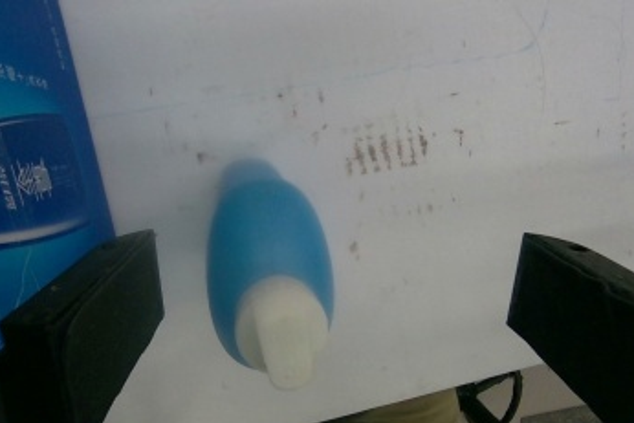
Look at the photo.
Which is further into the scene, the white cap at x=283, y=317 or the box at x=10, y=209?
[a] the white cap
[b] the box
b
